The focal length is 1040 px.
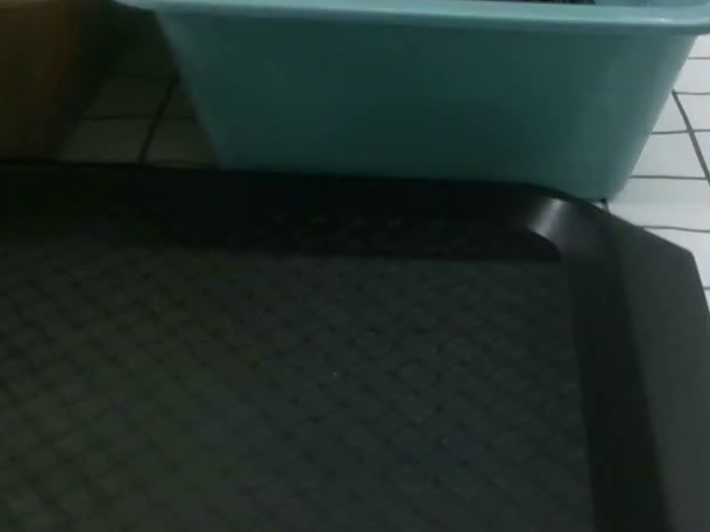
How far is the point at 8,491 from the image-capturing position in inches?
11.97

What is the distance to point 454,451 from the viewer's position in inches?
12.41

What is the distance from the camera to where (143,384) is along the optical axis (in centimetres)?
33.9

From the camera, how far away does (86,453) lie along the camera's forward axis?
31.6cm

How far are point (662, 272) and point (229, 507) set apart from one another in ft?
0.540

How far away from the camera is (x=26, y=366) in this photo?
13.64 inches

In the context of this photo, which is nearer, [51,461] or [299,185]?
[51,461]

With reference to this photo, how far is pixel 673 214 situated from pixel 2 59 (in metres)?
0.265

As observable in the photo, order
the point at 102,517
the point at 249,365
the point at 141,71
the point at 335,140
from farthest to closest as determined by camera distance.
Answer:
1. the point at 141,71
2. the point at 335,140
3. the point at 249,365
4. the point at 102,517

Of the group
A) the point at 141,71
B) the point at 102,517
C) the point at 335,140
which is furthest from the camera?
the point at 141,71

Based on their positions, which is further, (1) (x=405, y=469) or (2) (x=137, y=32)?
(2) (x=137, y=32)

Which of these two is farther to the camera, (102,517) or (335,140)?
(335,140)

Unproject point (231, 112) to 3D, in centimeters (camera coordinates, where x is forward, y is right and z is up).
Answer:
(40.8, -4.7, 5.8)

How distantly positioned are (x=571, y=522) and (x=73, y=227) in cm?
22.3

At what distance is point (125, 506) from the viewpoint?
0.979ft

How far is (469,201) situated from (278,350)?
0.109 metres

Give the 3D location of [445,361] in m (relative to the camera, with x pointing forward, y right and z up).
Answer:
(0.349, 0.030, -0.032)

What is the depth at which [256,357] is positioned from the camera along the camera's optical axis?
13.81 inches

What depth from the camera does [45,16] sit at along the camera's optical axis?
0.387 metres

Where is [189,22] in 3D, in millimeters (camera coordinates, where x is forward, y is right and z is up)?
(372, -56, 84)

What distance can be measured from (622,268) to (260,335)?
0.416 feet

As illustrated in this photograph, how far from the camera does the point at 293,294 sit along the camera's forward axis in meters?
0.378

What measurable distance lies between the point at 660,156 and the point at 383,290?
16.3 cm
